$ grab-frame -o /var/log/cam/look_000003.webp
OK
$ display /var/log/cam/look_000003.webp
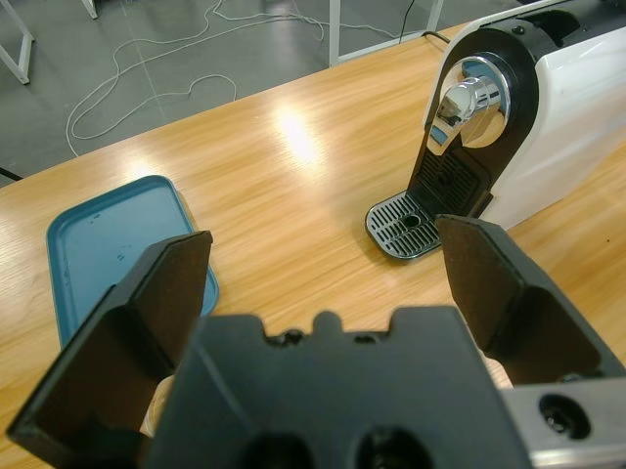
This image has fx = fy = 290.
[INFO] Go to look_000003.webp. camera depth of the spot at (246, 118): 47.7 centimeters.
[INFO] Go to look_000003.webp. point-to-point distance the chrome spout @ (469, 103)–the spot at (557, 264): 24.7 centimeters.
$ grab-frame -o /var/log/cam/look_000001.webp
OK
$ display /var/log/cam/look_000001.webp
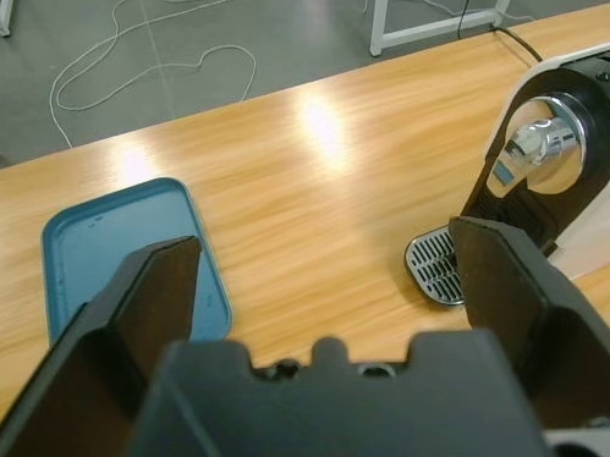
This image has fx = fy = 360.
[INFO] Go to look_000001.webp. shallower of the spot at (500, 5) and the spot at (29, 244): The spot at (29, 244).
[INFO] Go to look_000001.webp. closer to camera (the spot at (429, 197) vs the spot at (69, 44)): The spot at (429, 197).
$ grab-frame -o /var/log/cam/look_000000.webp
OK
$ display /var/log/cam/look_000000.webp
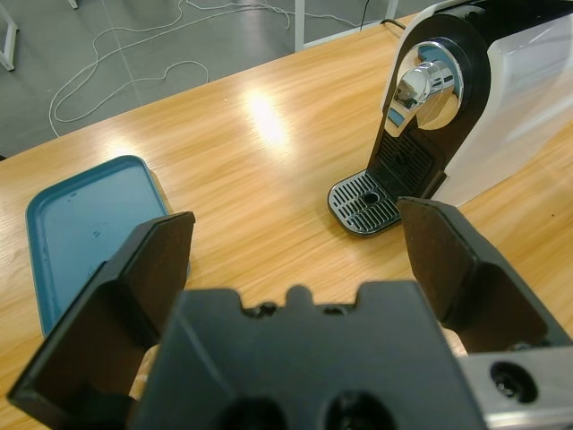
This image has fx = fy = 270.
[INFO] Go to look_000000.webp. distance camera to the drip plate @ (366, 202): 33.3 centimeters.
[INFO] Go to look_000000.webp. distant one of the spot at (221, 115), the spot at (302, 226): The spot at (221, 115).
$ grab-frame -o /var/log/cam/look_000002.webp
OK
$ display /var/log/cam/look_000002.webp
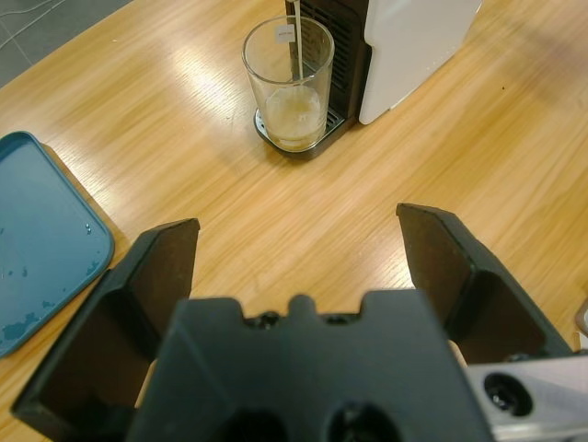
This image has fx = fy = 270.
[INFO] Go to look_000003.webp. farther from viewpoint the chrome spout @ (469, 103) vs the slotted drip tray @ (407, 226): The slotted drip tray.
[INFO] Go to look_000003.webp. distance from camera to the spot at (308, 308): 32.4 centimeters.
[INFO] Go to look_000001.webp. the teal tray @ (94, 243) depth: 42.9 centimeters.
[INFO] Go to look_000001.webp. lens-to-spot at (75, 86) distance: 185.4 centimeters.
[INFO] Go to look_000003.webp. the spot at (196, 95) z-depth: 168.6 centimeters.
